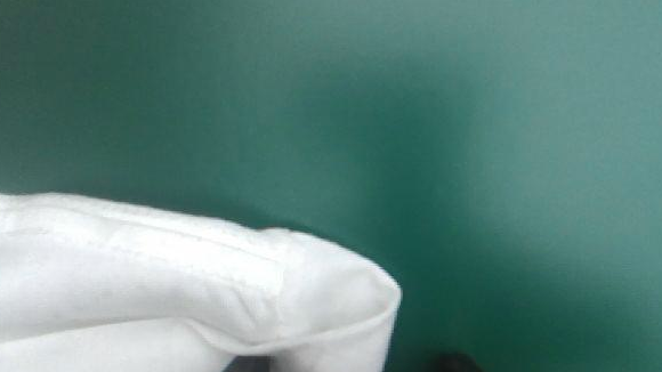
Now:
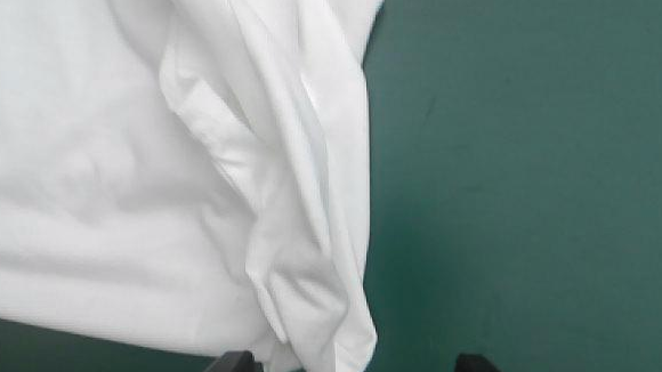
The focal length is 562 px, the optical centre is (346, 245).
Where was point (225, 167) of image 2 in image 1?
out of view
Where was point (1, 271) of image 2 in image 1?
out of view
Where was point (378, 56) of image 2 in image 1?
out of view
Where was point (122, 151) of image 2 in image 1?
out of view
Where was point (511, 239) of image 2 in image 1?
out of view
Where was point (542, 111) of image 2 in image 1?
out of view
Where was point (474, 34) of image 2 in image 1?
out of view
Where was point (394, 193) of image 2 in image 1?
out of view
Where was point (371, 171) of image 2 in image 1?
out of view
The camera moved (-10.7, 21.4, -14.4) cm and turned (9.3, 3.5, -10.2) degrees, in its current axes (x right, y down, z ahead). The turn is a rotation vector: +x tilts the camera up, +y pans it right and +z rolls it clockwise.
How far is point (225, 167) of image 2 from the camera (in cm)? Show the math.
Same point in image 1: out of view, so can't triangulate
Depth by eye ~ 27.0 cm
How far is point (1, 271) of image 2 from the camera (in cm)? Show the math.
Same point in image 1: out of view, so can't triangulate
Depth by eye ~ 28.2 cm
